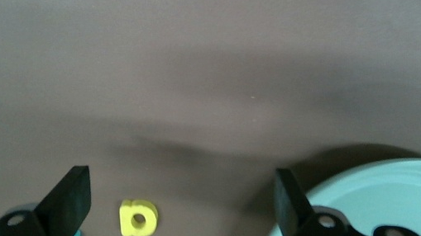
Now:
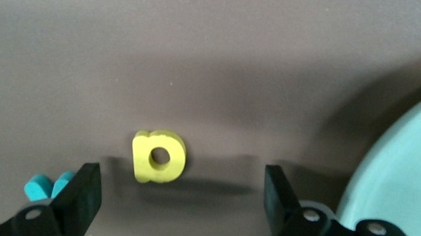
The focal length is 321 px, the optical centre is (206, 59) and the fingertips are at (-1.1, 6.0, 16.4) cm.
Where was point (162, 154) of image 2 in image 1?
[140, 217]
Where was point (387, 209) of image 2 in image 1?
out of view
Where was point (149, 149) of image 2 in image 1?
[131, 215]
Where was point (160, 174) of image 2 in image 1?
[139, 232]
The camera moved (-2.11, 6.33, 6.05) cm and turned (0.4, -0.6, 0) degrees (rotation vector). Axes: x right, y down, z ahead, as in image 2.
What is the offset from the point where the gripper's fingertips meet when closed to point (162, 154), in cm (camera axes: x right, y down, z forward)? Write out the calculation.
In image 1: (140, 217)
Lens distortion: small
Without the rotation = (140, 217) rotated by (-0.4, 0.6, 0) degrees = (143, 219)
Disparity in y = 219 - 154 = 65 px
Pixels from centre = 219 - 59 = 160 px
Depth = (focal length · move down - pixels from centre · move ahead) / disparity = (321 · 6.33 - 160 · 6.05) / 65 = (2031.93 - 968) / 65 = 1063.93 / 65 = 16.4 cm
Right of the camera = (x - centre x) · depth / focal length = (162 - 206) · 16.4 / 321 = -2.2 cm
Down from the camera = (y - centre y) · depth / focal length = (154 - 59) · 16.4 / 321 = 4.9 cm
From the fingertips = (right, down, depth) - fingertips = (-2.2, 4.9, 16.4) - (-1.1, 6.0, 16.4) = (-1.1, -1.1, 0.0) cm
Between the fingers? maybe
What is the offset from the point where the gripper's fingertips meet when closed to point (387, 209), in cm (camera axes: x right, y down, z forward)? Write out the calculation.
In image 1: out of view, so can't triangulate
Estimated depth ≈ 15.2 cm
Right of the camera ≈ 8.7 cm
Down from the camera ≈ 7.2 cm
From the fingertips = (right, down, depth) - fingertips = (8.7, 7.2, 15.2) - (-1.1, 6.0, 16.4) = (9.8, 1.2, -1.2) cm
Between the fingers? no
